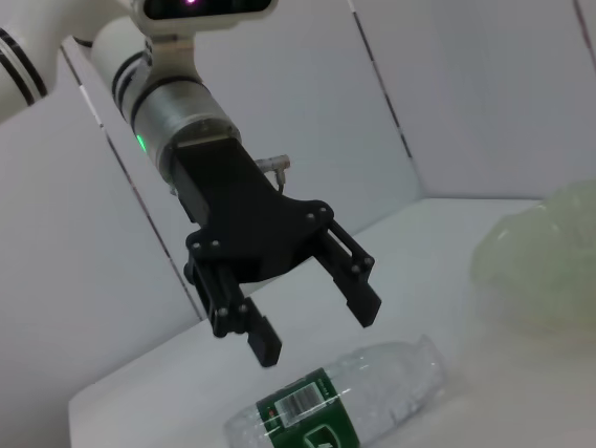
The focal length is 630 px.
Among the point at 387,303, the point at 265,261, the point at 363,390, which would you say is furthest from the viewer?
the point at 387,303

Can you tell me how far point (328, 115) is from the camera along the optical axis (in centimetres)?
95.7

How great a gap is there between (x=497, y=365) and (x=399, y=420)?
3.44 inches

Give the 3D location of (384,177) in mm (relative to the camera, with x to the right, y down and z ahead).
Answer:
(137, -73, 1000)

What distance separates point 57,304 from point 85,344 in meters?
0.07

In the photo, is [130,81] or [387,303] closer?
[130,81]

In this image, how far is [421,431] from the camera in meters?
0.44

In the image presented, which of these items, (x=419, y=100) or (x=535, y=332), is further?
(x=419, y=100)

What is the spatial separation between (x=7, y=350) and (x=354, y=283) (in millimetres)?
648

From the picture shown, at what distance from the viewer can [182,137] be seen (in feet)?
1.30

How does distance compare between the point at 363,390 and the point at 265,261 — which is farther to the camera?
the point at 363,390

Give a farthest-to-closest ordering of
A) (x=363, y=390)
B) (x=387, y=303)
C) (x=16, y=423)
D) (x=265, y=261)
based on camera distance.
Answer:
(x=16, y=423) > (x=387, y=303) > (x=363, y=390) > (x=265, y=261)

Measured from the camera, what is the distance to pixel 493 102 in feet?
2.52

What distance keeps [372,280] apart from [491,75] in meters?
0.28

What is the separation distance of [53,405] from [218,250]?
64.5cm

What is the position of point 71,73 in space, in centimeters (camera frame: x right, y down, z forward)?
(-29.7, -19.7, 84.6)

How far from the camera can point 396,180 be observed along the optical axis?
1006mm

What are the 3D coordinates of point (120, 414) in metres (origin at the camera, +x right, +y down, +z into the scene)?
(-0.196, 0.212, 0.708)

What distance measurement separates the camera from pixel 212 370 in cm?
71.7

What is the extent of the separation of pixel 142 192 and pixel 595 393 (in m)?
0.65

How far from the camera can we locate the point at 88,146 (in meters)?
0.86

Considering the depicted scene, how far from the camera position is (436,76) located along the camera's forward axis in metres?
0.85

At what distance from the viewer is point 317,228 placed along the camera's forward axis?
0.36m
